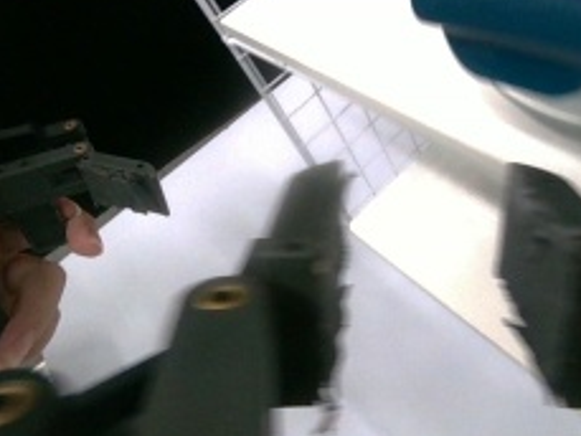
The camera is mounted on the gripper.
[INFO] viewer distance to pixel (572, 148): 5.7 inches
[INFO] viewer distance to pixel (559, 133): 5.9 inches
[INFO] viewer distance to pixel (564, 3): 3.5 inches
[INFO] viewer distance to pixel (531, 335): 3.4 inches
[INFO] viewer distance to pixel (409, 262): 14.7 inches
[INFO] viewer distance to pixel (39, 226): 10.8 inches
